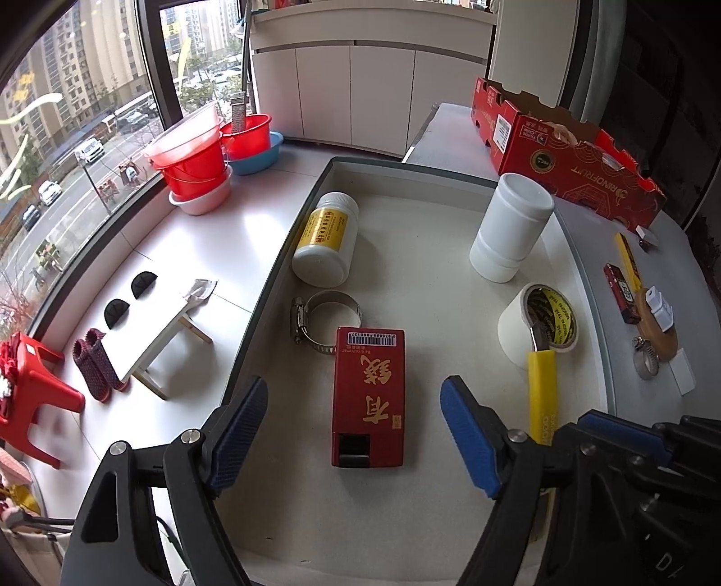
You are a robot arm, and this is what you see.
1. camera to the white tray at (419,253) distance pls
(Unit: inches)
7.6 in
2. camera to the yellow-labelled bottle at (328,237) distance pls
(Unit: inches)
6.1 in
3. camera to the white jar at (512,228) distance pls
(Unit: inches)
5.4 in
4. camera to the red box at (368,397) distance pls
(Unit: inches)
4.7 in
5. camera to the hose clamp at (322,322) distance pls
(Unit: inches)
6.4 in
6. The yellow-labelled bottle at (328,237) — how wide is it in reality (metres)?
0.033 m
